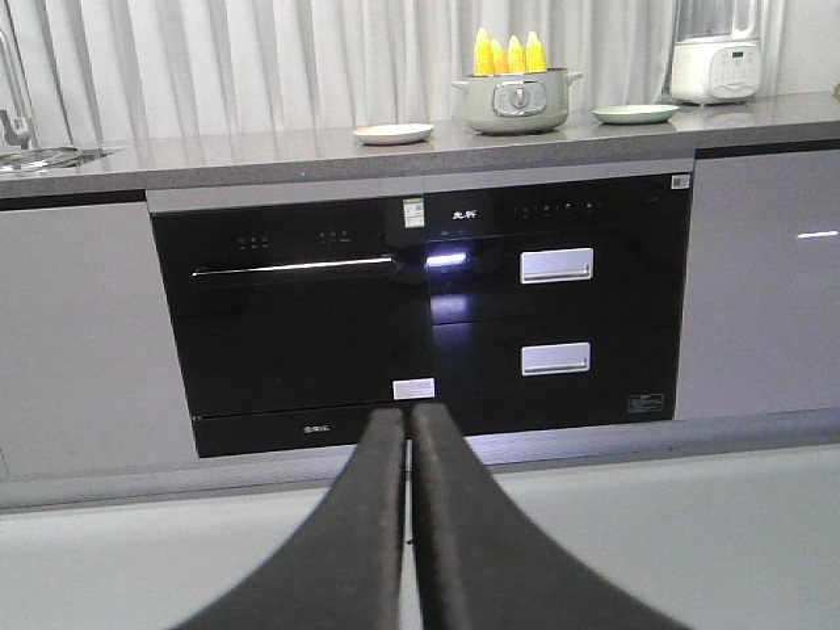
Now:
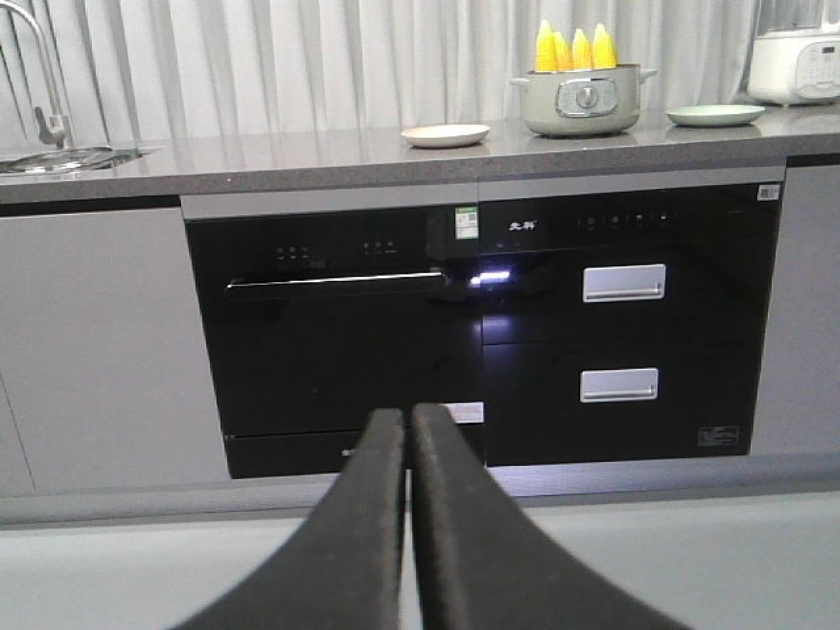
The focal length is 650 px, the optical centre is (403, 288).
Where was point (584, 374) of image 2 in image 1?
[524, 350]
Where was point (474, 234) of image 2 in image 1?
[421, 223]
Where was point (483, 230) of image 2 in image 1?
[429, 219]
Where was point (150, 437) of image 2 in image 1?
[120, 421]
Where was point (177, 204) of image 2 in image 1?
[143, 198]
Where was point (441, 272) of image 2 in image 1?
[392, 258]
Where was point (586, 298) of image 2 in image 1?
[523, 280]
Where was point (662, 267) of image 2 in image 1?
[589, 250]
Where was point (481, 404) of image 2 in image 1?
[431, 380]
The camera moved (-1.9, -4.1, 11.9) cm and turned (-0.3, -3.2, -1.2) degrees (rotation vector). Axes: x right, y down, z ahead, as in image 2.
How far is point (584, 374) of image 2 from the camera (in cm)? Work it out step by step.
Match in image 1: (524, 350)
Lens distortion: small
Corrected for the turn = (524, 350) rotated by (0.3, 3.2, 1.2) degrees = (561, 350)
Disparity in y = 350 - 374 = -24 px
Pixels from centre = 350 - 288 = 62 px
Depth = (focal length * move down - pixels from centre * move ahead) / disparity = (650 * (-4.1) - 62 * 11.9) / (-24) = (-2665 - 737.8) / (-24) = -3402.8 / (-24) = 141.8 cm
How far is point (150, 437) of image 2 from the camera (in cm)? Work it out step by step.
Match in image 1: (120, 421)
Lens distortion: small
Corrected for the turn = (120, 421) rotated by (0.3, 3.2, 1.2) degrees = (160, 409)
Disparity in y = 409 - 437 = -28 px
Pixels from centre = 409 - 288 = 121 px
Depth = (focal length * move down - pixels from centre * move ahead) / disparity = (650 * (-4.1) - 121 * 11.9) / (-28) = (-2665 - 1439.9) / (-28) = -4104.9 / (-28) = 146.6 cm
